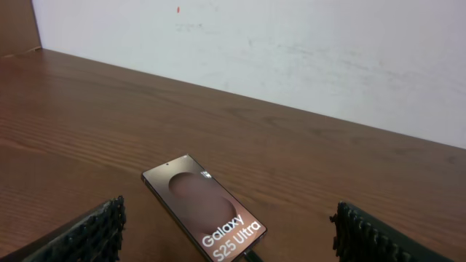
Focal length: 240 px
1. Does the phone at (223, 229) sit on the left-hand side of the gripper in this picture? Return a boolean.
True
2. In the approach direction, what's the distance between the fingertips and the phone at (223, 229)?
12.1 cm
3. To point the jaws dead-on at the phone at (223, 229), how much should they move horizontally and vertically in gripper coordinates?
Left 1.2 cm, down 14.7 cm
